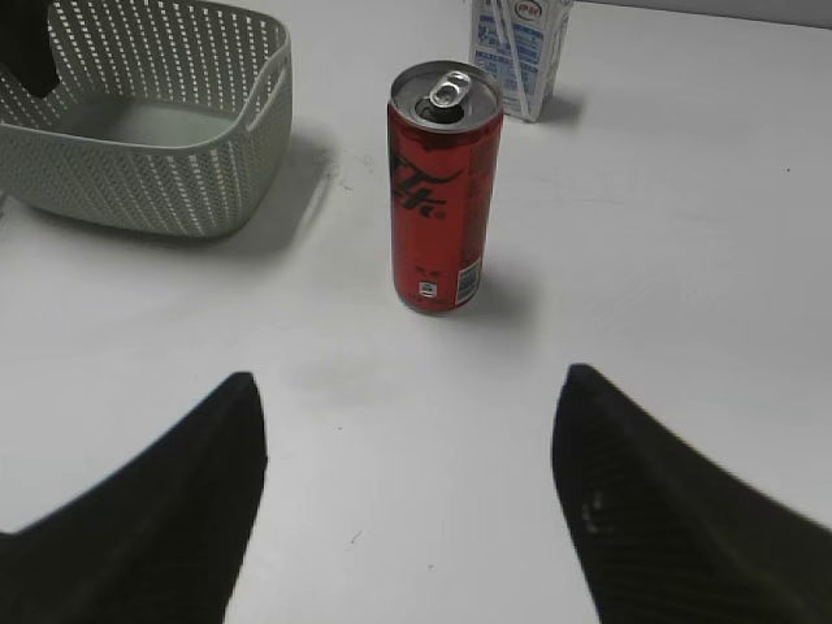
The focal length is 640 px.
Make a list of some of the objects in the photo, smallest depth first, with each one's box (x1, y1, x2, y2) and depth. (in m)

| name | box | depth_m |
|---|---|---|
| red soda can | [387, 61, 503, 312] | 0.291 |
| white drink carton | [469, 0, 573, 121] | 0.464 |
| gray plastic basket | [0, 0, 292, 238] | 0.508 |

